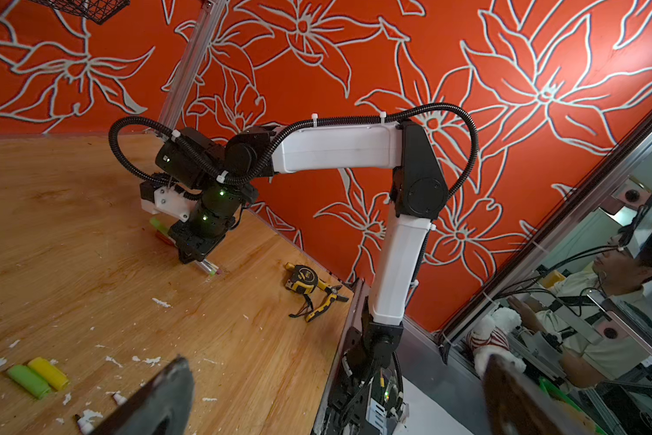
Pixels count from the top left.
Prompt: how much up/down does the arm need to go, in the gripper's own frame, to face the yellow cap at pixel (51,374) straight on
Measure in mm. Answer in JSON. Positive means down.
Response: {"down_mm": 207}

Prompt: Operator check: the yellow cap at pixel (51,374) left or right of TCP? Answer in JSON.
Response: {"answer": "left"}

